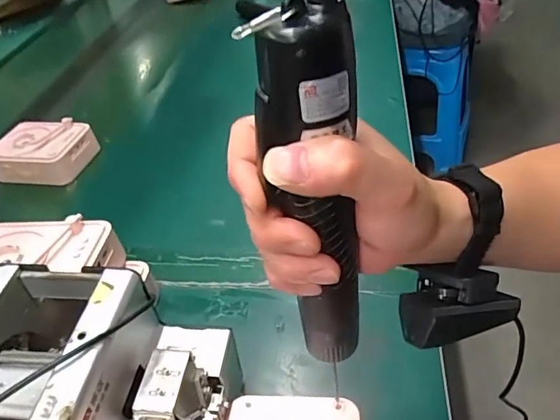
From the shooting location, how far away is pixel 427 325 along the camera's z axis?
0.259m

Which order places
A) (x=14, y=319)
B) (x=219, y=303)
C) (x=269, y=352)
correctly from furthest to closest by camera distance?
1. (x=219, y=303)
2. (x=269, y=352)
3. (x=14, y=319)

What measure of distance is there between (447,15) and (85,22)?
1.059 meters

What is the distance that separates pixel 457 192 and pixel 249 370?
26.1cm

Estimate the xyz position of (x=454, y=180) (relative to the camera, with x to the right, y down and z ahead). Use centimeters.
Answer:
(9.8, -1.7, 25.8)

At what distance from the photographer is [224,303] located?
1.561ft

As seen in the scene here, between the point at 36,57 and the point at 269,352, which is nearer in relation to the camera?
the point at 269,352

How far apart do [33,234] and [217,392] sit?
0.788 feet

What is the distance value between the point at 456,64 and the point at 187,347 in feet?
4.613

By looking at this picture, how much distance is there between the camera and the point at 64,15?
1314mm

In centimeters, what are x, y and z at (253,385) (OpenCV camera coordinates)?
(-2.3, 15.4, 41.4)

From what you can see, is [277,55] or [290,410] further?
[290,410]

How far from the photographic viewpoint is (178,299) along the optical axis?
48.9 centimetres

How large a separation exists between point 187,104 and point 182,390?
706mm

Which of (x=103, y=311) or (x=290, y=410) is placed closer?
(x=103, y=311)

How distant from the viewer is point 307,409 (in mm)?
344

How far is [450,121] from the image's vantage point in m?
1.622

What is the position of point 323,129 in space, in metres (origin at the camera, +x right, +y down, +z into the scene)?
(0.017, -0.032, 0.185)

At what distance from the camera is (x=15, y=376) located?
29.4 cm

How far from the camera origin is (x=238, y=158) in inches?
8.50

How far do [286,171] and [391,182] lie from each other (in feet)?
0.148

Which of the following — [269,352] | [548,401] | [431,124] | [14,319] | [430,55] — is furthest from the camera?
[431,124]

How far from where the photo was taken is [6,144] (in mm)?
701
